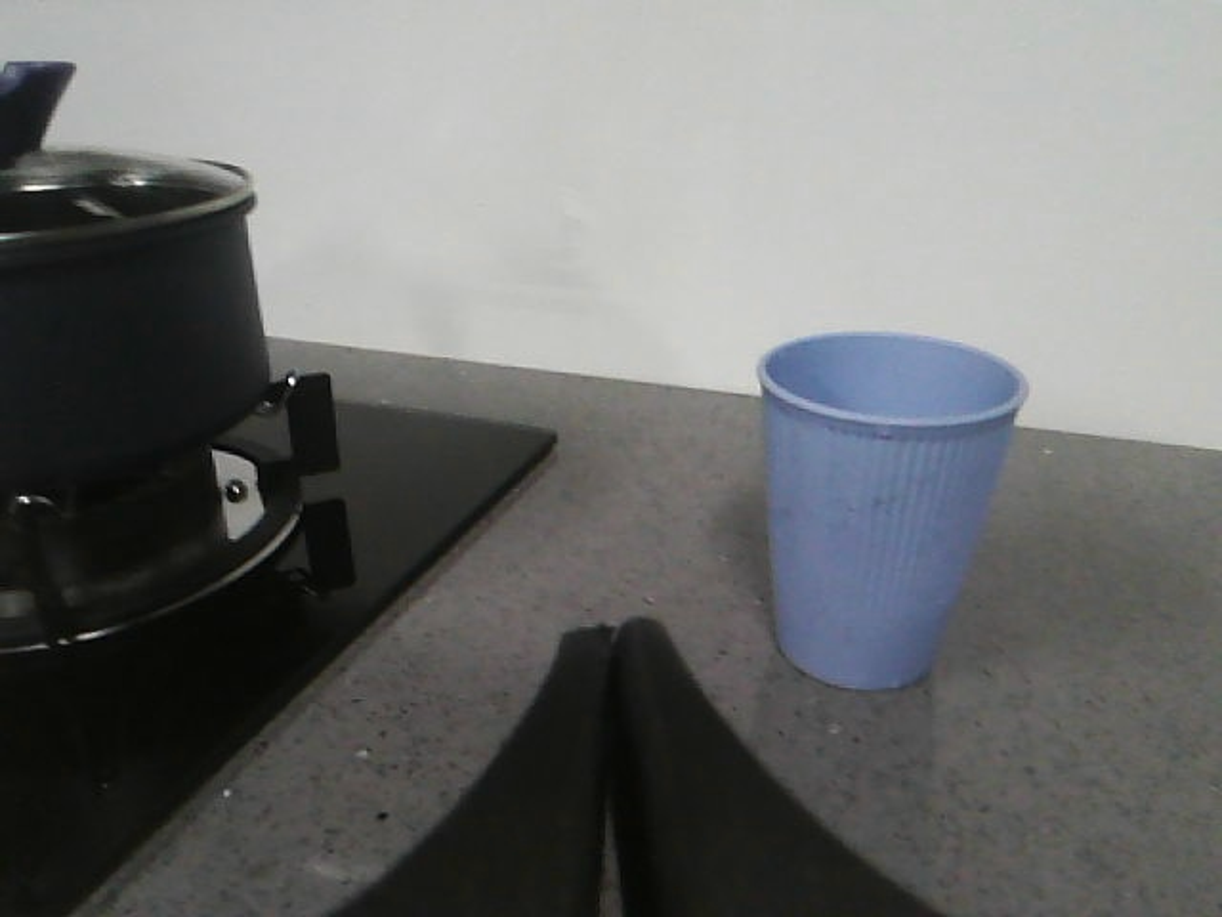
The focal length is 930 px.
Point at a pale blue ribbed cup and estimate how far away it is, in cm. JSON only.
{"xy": [888, 428], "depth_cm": 26.2}
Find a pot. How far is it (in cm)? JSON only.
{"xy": [134, 348], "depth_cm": 32.1}
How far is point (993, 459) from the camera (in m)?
0.28
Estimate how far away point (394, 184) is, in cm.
60.3
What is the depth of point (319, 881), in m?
0.25
